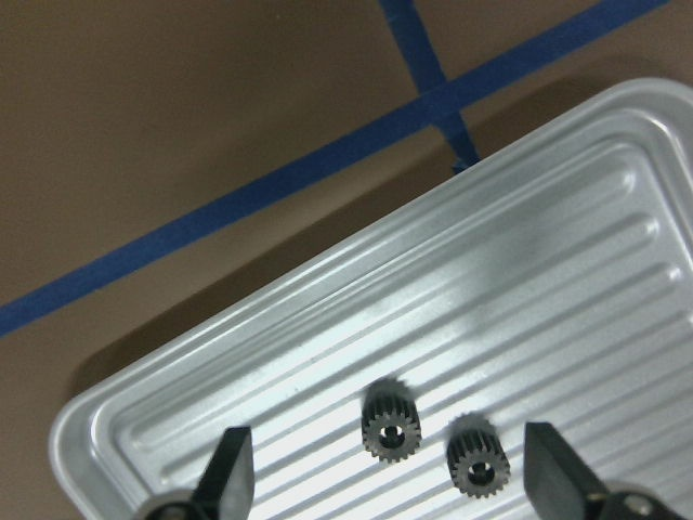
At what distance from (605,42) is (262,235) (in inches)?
5.14

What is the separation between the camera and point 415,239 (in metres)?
0.17

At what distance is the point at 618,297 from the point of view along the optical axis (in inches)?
7.02

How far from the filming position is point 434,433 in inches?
7.52

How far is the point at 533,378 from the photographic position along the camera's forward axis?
0.18 m

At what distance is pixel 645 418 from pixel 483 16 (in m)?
0.15

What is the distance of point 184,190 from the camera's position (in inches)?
6.93

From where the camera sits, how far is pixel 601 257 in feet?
0.58

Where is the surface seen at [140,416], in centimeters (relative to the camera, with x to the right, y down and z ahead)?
(-7.9, 6.0, 19.2)

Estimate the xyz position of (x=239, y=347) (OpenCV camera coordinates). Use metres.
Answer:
(-0.040, 0.032, 0.185)

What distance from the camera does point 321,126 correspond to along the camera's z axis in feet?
0.56

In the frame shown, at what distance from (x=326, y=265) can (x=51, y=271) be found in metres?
0.10

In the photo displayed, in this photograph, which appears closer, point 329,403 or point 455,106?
point 455,106

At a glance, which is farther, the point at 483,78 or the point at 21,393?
the point at 21,393

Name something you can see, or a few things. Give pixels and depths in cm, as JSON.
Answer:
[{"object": "ribbed metal tray", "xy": [326, 309], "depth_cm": 18.2}]

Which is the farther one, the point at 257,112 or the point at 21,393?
the point at 21,393

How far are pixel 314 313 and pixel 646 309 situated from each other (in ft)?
0.39

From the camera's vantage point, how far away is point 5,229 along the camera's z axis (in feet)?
0.59
